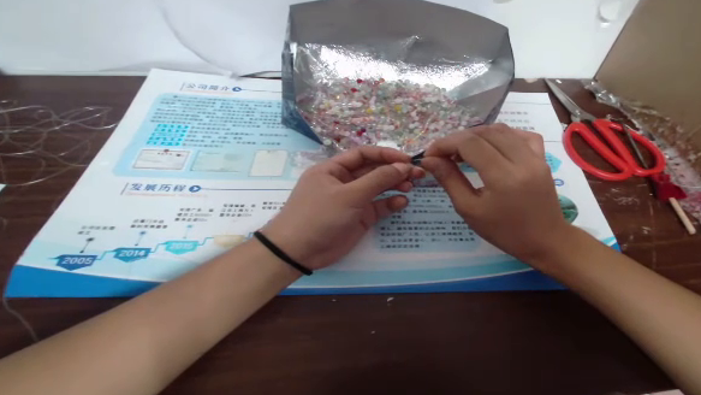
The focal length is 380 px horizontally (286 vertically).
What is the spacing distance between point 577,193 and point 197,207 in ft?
1.045

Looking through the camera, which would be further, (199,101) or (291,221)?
(199,101)

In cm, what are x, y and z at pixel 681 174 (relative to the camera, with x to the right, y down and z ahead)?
(32.2, -2.8, 32.2)

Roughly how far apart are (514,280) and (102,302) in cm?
27.3

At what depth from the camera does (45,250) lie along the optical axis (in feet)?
1.011

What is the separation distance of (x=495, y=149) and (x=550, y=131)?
20.0 centimetres

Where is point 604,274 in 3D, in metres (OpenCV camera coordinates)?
(0.154, 0.063, 0.217)

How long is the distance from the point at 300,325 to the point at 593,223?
248 mm

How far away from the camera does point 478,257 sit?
0.285 meters

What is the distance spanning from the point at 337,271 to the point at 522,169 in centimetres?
15.7

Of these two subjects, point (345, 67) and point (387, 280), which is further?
point (345, 67)

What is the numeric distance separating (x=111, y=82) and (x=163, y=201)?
0.262 metres

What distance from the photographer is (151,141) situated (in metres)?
0.366

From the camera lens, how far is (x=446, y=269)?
0.278 meters

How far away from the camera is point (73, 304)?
0.285 metres

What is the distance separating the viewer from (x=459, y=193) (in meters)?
0.239

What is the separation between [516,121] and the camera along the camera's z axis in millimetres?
373

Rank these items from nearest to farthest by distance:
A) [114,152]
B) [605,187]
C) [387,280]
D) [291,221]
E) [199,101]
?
1. [291,221]
2. [387,280]
3. [605,187]
4. [114,152]
5. [199,101]

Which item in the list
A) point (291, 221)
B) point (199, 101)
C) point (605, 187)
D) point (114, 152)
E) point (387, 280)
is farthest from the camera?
point (199, 101)

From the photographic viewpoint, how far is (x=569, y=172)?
0.328m

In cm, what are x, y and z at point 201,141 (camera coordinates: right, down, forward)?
(-12.9, -6.7, 36.8)

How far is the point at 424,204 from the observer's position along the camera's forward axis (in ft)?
1.042

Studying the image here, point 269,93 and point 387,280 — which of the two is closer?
point 387,280
